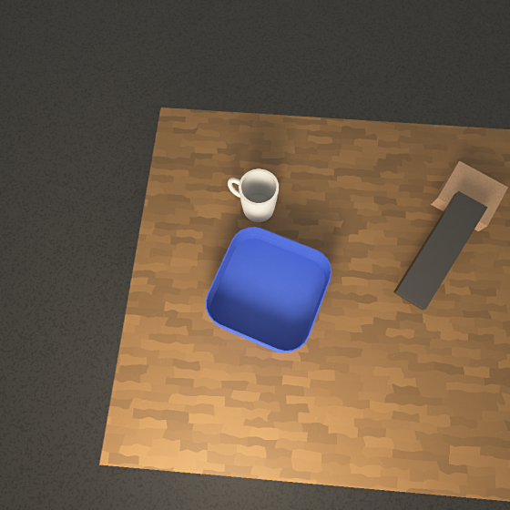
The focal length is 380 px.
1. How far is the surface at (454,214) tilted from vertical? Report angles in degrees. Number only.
81
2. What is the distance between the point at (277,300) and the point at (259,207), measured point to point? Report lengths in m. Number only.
0.193
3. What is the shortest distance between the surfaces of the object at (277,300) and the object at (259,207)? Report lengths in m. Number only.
0.031
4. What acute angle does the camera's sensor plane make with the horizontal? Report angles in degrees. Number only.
16
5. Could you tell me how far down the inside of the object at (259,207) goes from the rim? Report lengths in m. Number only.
0.096
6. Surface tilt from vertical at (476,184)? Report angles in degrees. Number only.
90
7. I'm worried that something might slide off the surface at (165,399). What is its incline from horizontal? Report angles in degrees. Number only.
0
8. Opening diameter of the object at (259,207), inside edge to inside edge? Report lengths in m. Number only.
0.068
